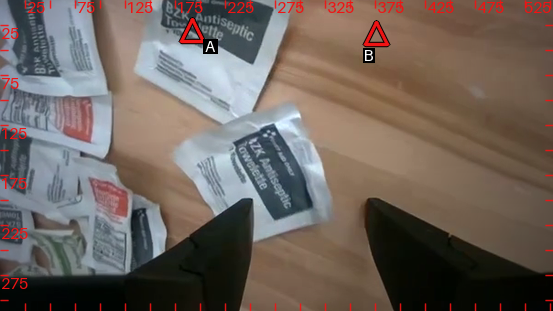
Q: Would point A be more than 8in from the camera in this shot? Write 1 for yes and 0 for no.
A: 0
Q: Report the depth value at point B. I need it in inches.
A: 3.5
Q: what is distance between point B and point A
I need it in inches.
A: 2.5
